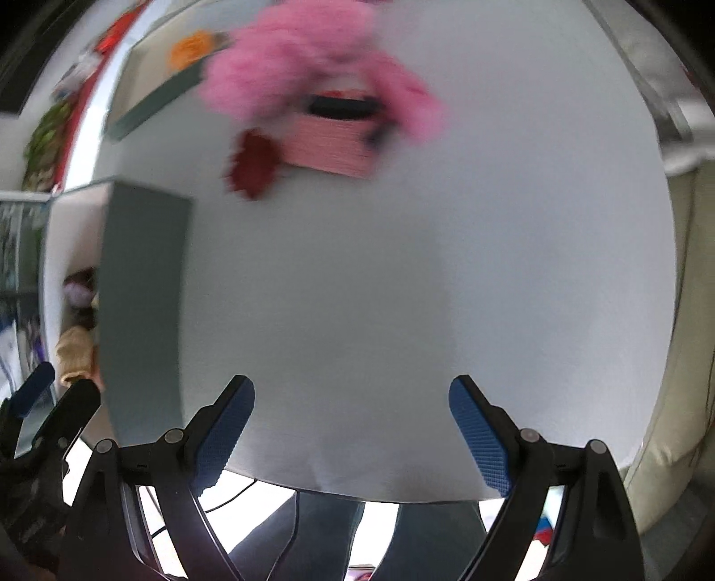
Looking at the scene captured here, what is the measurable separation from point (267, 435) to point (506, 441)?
218 millimetres

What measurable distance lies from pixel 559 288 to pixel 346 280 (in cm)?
16.7

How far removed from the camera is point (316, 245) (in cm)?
19.6

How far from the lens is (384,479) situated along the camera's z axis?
21.3cm

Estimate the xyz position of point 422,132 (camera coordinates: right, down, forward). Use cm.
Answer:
(5.0, -11.8, 15.6)

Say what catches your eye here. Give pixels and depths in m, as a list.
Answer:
- red flower [250, 162]: 0.165 m

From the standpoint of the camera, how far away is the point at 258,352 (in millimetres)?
216

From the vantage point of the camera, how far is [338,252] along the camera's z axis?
194 millimetres

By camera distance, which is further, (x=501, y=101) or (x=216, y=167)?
(x=216, y=167)

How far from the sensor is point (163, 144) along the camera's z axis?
8.31 inches

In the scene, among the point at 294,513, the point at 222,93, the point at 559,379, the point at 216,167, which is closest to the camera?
the point at 222,93

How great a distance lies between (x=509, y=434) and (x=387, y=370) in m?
0.132

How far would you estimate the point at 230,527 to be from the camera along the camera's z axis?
1111mm

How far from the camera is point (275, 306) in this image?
20.8 centimetres

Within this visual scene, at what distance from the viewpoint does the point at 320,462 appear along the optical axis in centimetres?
22.1

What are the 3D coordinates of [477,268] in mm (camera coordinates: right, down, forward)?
(90, -26, 179)

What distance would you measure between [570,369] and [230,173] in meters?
0.313

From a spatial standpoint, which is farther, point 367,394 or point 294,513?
point 294,513
